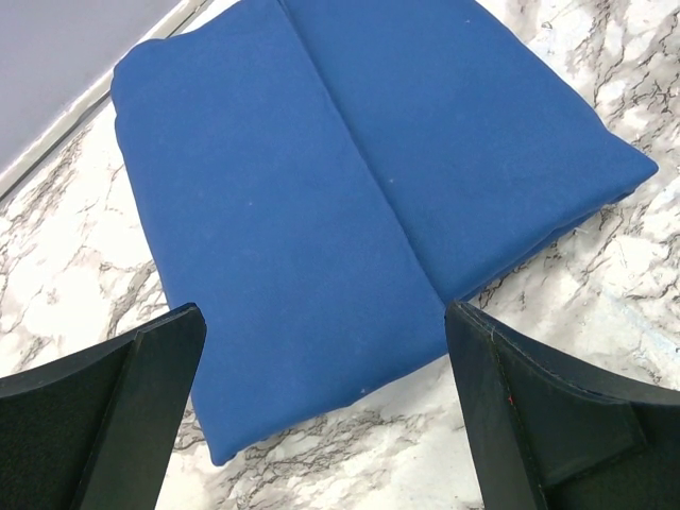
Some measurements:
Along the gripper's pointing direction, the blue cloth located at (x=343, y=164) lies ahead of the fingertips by 11.9 cm.
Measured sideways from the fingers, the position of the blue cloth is 0.8 cm right.
